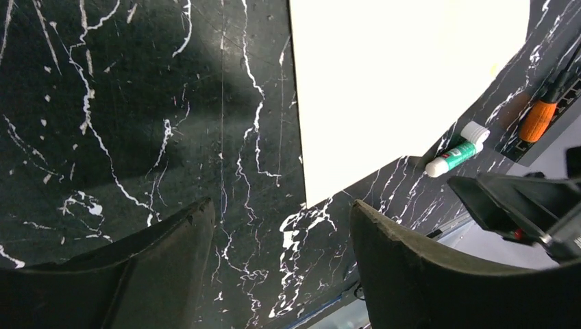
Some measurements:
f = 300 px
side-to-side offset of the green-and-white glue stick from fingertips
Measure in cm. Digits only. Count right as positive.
20.0

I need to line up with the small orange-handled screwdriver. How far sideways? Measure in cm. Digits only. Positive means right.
35.4

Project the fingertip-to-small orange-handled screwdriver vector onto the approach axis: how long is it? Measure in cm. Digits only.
23.1

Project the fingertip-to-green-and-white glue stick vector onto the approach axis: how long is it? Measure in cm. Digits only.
14.4

